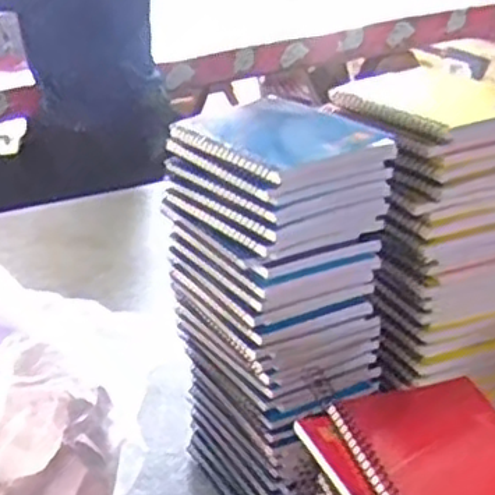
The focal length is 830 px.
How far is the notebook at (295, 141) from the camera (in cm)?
52.3
